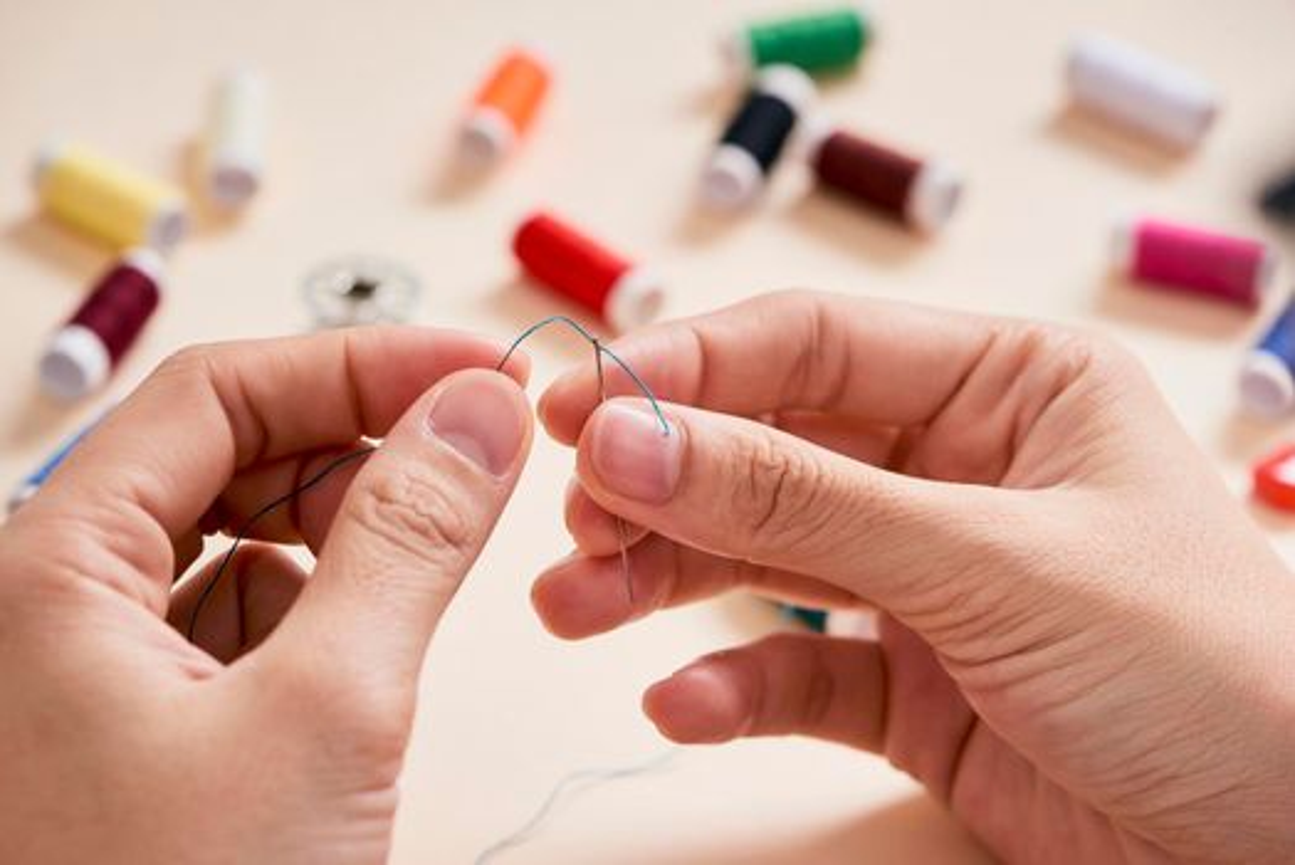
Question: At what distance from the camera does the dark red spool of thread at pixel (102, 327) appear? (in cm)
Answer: approximately 51.1 centimetres

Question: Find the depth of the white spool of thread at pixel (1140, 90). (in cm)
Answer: approximately 59.5 centimetres

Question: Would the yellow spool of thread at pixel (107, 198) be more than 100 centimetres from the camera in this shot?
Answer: no

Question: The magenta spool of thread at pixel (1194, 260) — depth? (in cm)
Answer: approximately 55.2 centimetres

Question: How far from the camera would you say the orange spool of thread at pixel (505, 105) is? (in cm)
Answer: approximately 57.3 centimetres

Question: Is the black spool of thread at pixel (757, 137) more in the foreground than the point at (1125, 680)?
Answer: no

